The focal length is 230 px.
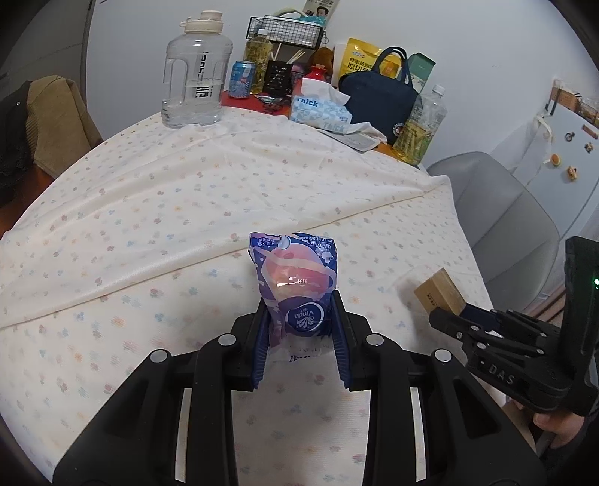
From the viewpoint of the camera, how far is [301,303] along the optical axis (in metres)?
0.110

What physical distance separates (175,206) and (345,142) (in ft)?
1.241

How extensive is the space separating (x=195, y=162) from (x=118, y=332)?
0.707ft

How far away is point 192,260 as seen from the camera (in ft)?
0.578

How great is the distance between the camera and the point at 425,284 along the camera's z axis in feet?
0.648

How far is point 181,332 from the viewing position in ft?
0.457

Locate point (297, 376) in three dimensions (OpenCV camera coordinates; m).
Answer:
(-0.001, 0.096, 0.141)

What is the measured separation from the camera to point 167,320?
0.141m

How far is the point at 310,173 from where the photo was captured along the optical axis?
1.077 feet

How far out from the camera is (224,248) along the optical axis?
7.53 inches

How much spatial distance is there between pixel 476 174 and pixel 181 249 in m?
0.718

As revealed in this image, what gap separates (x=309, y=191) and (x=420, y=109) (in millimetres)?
414

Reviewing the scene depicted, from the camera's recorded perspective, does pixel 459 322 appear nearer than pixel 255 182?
Yes

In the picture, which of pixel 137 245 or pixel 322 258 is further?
pixel 137 245

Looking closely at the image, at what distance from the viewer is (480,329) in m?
0.122

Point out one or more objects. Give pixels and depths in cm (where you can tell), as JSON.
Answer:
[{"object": "soda can", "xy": [242, 79], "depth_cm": 49.9}, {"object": "big clear water jug", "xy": [195, 71]}, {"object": "flowered tablecloth", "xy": [169, 224], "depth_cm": 19.7}]

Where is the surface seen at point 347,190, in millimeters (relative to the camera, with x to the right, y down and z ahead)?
(67, -68, 312)

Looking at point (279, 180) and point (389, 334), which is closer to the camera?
point (389, 334)
